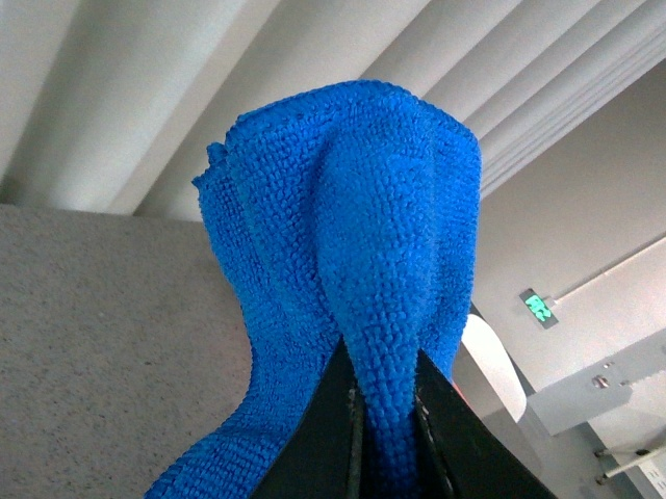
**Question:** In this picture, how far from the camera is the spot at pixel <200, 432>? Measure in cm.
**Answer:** 41.6 centimeters

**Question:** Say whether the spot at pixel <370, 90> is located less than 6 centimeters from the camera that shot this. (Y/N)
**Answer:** N

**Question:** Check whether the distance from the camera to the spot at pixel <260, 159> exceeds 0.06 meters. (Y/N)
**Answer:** Y

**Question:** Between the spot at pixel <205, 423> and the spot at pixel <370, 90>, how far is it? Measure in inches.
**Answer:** 16.1 inches

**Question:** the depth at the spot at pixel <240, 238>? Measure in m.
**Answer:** 0.121 meters

